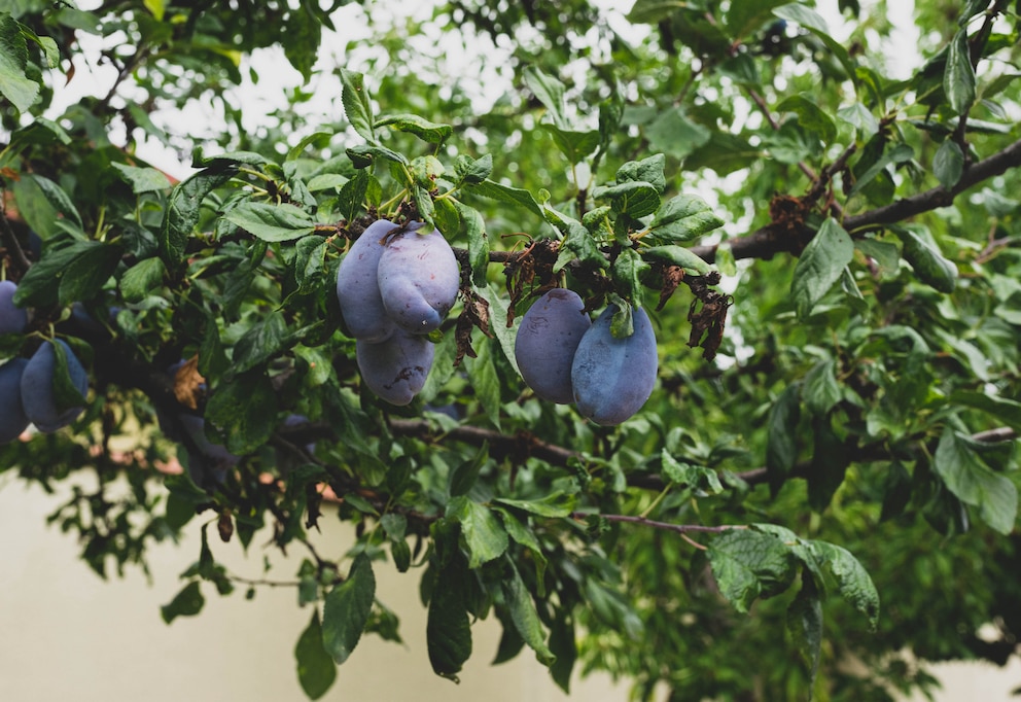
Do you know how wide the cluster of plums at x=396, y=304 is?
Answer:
47 mm.
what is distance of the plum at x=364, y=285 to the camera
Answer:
495 mm.
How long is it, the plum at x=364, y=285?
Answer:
47 mm.
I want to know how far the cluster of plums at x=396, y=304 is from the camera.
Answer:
476 mm.
